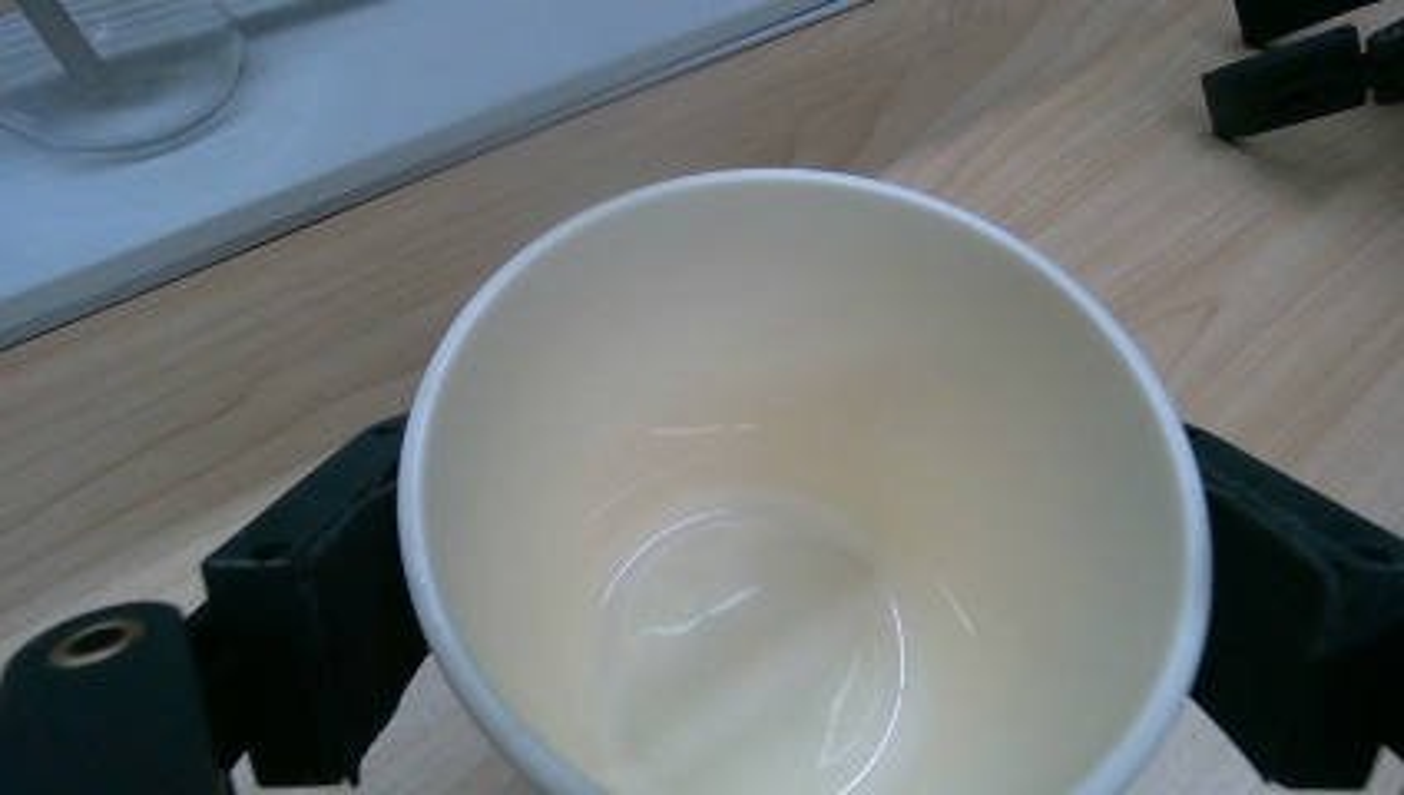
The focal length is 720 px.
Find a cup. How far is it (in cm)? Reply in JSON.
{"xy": [796, 462], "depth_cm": 12.2}
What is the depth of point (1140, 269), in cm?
21.5
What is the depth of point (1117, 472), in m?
0.079
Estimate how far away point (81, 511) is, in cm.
16.6
